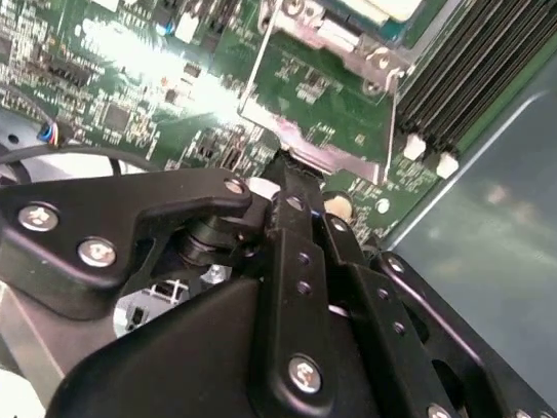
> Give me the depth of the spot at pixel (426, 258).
0.211m
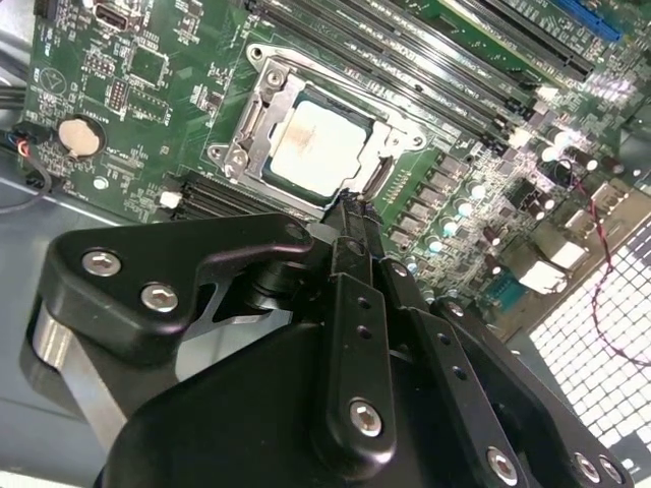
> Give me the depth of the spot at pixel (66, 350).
0.070m
